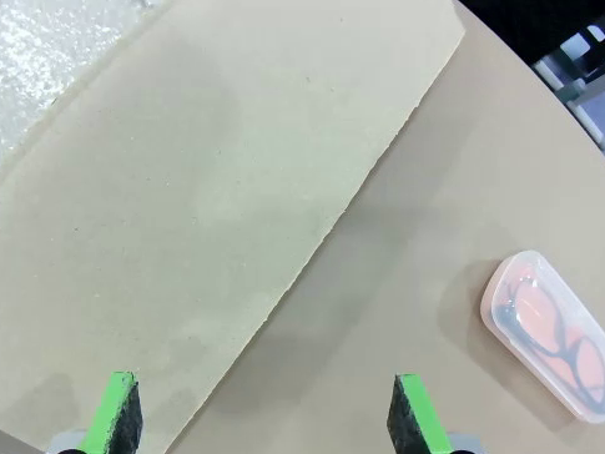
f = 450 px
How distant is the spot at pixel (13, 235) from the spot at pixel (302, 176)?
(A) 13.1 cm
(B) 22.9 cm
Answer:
A
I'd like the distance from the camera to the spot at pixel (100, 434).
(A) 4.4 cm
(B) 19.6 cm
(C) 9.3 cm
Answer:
C
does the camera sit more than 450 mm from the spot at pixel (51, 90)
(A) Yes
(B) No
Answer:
B
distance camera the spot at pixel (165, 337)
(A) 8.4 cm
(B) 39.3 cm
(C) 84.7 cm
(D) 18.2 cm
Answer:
D
